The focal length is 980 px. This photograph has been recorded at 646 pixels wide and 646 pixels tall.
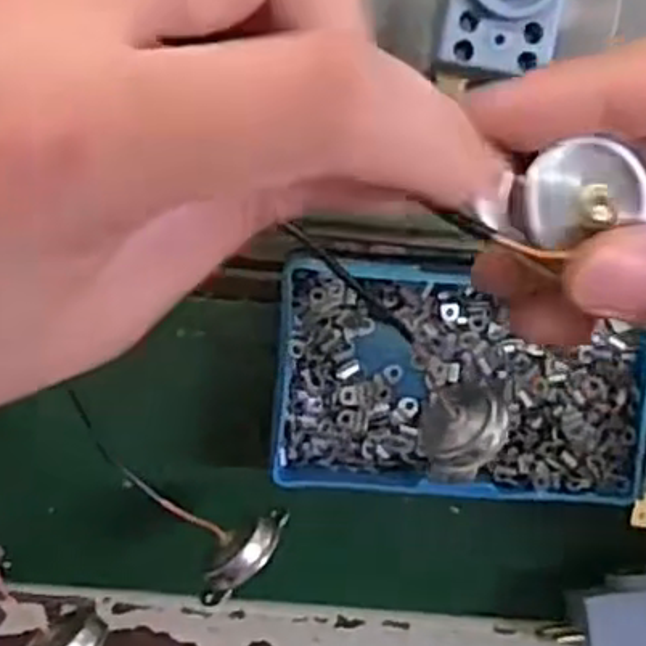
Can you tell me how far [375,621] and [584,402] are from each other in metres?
0.102

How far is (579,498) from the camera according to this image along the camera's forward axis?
1.013 ft

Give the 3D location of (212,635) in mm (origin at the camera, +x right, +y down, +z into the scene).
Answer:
(-37, 105, 326)

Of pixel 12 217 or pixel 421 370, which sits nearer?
pixel 12 217

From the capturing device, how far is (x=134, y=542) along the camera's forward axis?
33.6cm

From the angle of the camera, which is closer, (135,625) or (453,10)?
(453,10)

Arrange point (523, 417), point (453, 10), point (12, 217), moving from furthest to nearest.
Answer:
point (523, 417) > point (453, 10) > point (12, 217)

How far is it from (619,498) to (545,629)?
0.189 feet

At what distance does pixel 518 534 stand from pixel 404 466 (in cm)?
4.9

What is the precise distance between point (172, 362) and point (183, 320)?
1.4cm

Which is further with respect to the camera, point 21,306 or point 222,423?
point 222,423

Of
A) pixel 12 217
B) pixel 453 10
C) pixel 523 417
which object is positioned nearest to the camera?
pixel 12 217

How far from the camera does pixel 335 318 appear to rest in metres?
0.306

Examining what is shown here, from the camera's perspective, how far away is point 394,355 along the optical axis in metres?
0.316

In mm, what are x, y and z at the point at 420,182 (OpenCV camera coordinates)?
(15, -22, 152)

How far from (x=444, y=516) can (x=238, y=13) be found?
0.730ft

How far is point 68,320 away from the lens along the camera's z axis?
6.05 inches

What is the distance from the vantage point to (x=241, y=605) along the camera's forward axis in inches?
12.80

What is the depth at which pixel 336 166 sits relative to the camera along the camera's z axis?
13.3cm

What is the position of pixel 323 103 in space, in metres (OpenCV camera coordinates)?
(0.000, -0.028, 0.127)

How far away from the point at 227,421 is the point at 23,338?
0.182m

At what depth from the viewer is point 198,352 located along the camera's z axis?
324 mm

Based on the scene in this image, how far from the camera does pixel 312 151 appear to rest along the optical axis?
0.426ft
